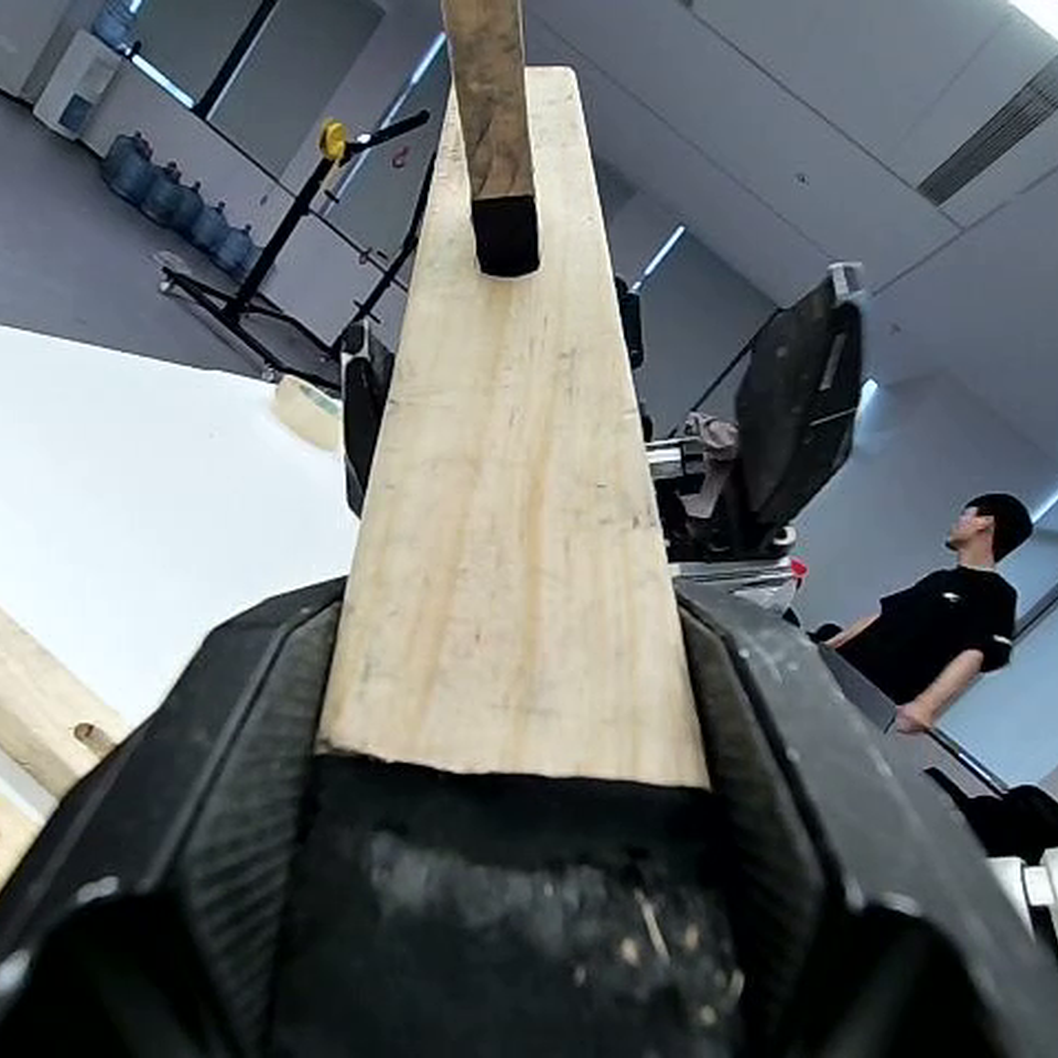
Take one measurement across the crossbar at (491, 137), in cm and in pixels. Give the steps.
Actual size ≈ 1.0 cm
Endpoints: (464, 140), (528, 135)
Size in the image = √((528 − 464)² + (140 − 135)²) = 64 px
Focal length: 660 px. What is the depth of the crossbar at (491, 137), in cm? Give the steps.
Depth = focal length × actual size ÷ size in the image = 660 × 1.0 ÷ 64 = 10.3 cm
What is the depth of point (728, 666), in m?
0.069
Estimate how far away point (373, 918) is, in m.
0.063
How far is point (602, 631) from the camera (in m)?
0.079
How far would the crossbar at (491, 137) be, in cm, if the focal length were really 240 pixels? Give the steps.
Depth = focal length × actual size ÷ size in the image = 240 × 1.0 ÷ 64 = 3.8 cm
